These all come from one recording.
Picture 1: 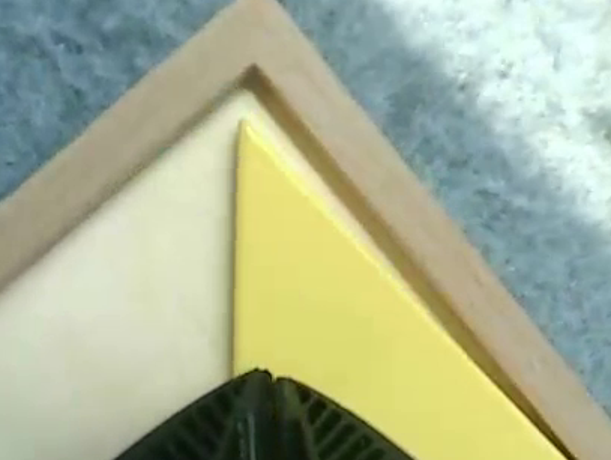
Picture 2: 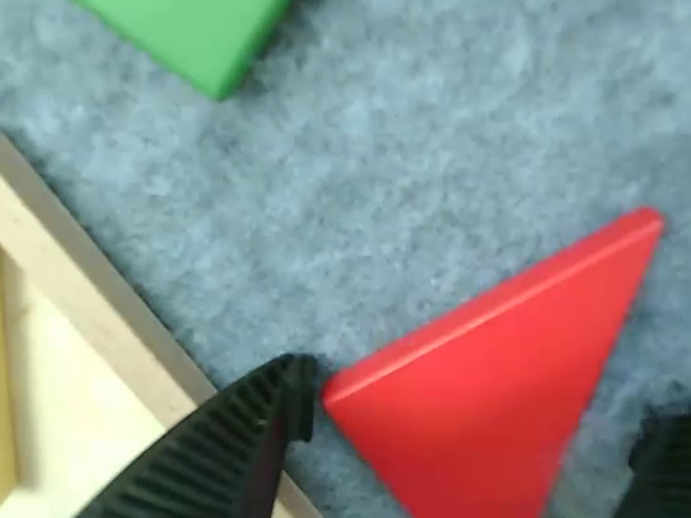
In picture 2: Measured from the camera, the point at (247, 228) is 11 cm away.
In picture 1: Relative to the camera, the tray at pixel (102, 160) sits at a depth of 12 cm.
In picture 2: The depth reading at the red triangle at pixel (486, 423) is 11 cm.
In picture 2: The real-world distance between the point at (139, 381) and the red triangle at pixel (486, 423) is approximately 7 cm.
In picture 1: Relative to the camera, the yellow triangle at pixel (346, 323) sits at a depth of 12 cm.
